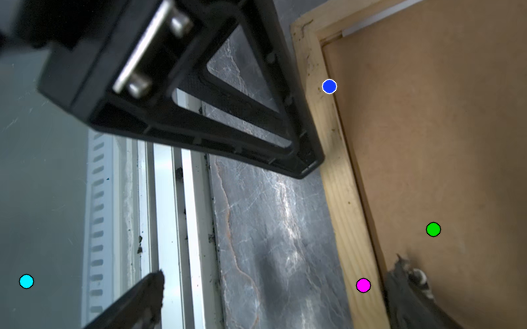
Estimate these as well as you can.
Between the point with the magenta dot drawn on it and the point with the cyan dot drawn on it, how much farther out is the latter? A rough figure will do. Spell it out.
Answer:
sixteen centimetres
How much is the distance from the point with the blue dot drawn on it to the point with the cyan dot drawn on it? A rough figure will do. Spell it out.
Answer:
thirty-five centimetres
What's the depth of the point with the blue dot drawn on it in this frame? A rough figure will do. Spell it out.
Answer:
twelve centimetres
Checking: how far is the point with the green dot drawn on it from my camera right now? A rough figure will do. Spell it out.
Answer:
nine centimetres
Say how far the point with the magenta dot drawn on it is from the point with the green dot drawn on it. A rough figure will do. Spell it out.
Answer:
four centimetres
